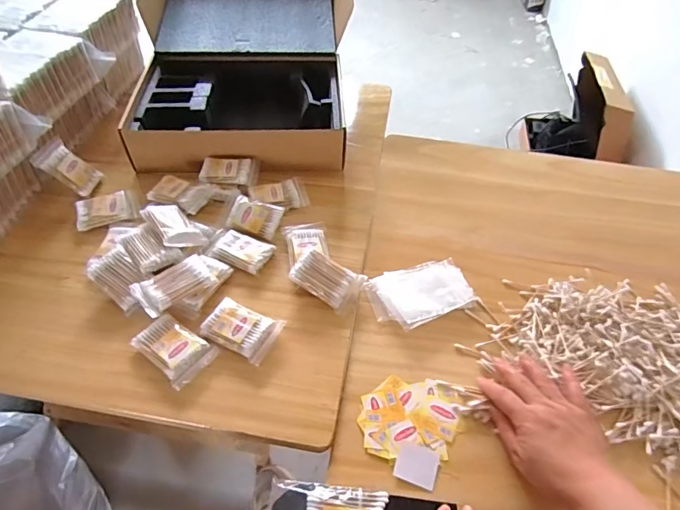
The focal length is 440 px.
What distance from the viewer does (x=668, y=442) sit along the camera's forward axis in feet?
1.59

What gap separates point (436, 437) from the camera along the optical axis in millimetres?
480

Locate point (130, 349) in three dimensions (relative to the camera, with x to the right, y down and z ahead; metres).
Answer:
(-0.259, 0.117, 0.536)

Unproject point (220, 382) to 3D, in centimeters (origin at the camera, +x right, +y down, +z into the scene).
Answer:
(-14.0, 14.9, 50.6)

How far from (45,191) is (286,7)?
596 mm

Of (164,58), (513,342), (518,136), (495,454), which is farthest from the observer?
(518,136)

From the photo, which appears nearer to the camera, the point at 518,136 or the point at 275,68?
the point at 275,68

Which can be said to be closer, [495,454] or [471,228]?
[495,454]

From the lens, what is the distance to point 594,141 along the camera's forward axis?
4.755ft

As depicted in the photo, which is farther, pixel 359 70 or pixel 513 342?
pixel 359 70

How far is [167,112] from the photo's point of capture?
2.493ft

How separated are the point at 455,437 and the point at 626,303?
12.89 inches

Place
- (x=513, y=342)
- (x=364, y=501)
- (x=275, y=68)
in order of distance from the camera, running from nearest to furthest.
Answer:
1. (x=364, y=501)
2. (x=513, y=342)
3. (x=275, y=68)

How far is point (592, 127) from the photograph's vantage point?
1444mm

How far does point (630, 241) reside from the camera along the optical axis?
0.72 m

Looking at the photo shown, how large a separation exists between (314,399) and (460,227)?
38.5 cm

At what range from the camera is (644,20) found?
1674 millimetres

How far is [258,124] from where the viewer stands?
0.86m

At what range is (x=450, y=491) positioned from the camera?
1.473 ft

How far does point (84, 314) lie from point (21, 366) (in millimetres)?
90

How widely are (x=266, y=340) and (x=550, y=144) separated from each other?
1.53 metres

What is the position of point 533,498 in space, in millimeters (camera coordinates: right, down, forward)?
(199, 251, 453)

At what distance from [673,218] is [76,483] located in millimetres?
1169
